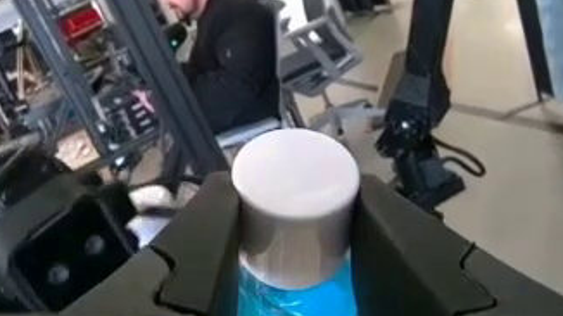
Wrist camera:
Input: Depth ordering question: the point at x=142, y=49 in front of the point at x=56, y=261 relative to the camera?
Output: No
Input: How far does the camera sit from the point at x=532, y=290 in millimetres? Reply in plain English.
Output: The range from the camera to the point at x=532, y=290 is 67 millimeters.
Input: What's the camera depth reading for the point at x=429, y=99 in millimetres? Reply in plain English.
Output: Judging by eye, the point at x=429, y=99 is 698 millimeters from the camera.
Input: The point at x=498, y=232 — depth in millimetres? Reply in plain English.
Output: The photo places the point at x=498, y=232 at a depth of 2127 millimeters.
